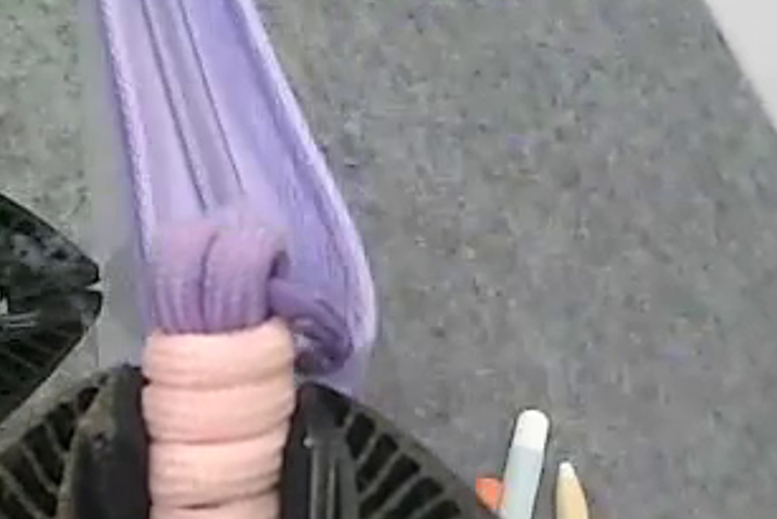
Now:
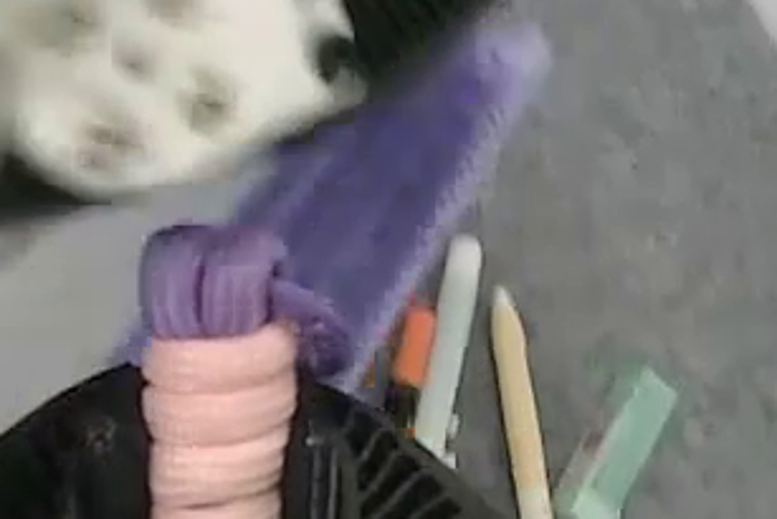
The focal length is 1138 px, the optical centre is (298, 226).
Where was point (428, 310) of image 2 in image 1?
[496, 476]
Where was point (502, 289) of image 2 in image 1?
[567, 461]
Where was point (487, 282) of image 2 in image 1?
[552, 452]
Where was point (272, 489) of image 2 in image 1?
moved
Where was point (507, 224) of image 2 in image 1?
[573, 396]
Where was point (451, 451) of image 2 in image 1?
out of view
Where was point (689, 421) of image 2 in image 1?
out of view
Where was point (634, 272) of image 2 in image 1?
[694, 451]
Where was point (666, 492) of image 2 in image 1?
out of view
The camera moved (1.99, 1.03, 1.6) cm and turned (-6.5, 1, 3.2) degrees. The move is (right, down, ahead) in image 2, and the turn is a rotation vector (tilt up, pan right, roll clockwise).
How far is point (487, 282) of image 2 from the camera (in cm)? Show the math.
In image 1: (552, 452)
Lens distortion: small
With the camera's turn undone = (552, 452) rotated by (6.5, -1, -3.2) degrees = (536, 306)
Disparity in x = 536 − 487 = 49 px
Pixels from centre = 536 − 298 = 238 px
Depth = (focal length × move right − pixels from centre × move ahead) ÷ disparity = (1138 × 1.99 − 238 × 1.6) ÷ 49 = (2264.62 − 380.8) ÷ 49 = 1883.82 ÷ 49 = 38.4 cm
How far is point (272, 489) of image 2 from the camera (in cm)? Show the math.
In image 1: it moved, so can't triangulate
Depth ≈ 13.2 cm
